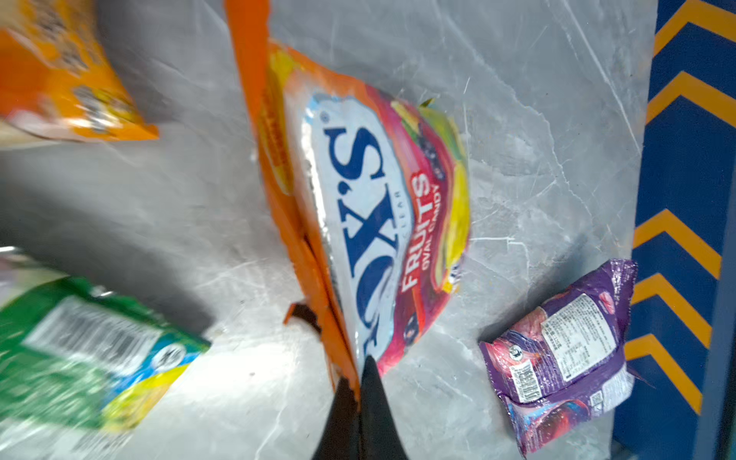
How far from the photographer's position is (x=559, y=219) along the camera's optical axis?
25.4 centimetres

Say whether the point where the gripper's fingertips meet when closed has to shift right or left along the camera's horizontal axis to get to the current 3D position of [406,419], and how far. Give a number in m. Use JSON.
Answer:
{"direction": "right", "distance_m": 0.038}

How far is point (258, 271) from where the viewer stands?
14.7cm

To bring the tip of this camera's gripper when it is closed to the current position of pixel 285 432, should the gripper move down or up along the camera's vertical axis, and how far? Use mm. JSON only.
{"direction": "down", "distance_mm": 73}

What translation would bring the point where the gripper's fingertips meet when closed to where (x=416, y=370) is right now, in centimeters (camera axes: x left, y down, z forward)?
(-4.5, 5.6, 10.5)

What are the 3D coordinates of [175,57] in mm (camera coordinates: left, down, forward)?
(87, -73, 123)

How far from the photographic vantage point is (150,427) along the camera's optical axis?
13.4cm

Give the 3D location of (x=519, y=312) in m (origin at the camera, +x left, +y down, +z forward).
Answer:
(-0.151, 0.079, 0.243)

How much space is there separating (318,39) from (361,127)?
3.89 inches

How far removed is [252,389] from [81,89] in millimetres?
154

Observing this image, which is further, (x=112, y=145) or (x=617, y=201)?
(x=617, y=201)

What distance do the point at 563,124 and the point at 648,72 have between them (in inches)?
6.46

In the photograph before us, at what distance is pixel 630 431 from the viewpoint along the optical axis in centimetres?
38.1

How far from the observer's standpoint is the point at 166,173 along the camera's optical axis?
0.411 ft

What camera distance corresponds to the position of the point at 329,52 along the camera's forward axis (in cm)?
15.1

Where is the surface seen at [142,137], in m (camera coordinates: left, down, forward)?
(0.091, -0.034, 0.109)

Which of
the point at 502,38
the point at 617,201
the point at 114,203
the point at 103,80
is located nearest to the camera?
the point at 103,80

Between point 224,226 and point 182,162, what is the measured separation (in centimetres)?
3.5

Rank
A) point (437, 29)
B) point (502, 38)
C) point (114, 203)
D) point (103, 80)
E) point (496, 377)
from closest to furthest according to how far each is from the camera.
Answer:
1. point (103, 80)
2. point (114, 203)
3. point (437, 29)
4. point (502, 38)
5. point (496, 377)

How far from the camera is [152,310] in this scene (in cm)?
12.9

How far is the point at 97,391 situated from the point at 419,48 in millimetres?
240

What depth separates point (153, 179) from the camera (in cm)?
12.4

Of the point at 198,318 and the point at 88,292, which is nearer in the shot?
the point at 88,292

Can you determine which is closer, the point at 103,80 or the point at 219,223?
the point at 103,80

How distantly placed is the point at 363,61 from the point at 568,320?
256 mm

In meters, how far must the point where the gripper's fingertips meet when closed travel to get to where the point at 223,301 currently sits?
0.087

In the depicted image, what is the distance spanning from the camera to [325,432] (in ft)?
0.205
